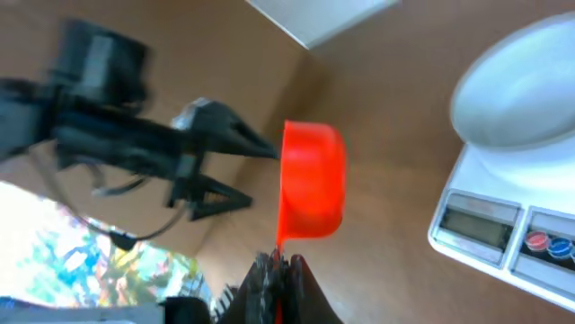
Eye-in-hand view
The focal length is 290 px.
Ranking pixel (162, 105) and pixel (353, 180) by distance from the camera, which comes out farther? pixel (162, 105)
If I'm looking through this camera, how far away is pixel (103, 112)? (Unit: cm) about 27.3 centimetres
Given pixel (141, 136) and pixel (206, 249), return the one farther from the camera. pixel (206, 249)
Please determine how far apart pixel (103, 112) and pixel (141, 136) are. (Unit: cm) about 4.0 centimetres
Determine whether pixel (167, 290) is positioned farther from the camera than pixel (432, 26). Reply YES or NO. YES
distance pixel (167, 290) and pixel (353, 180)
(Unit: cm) about 227.6 centimetres
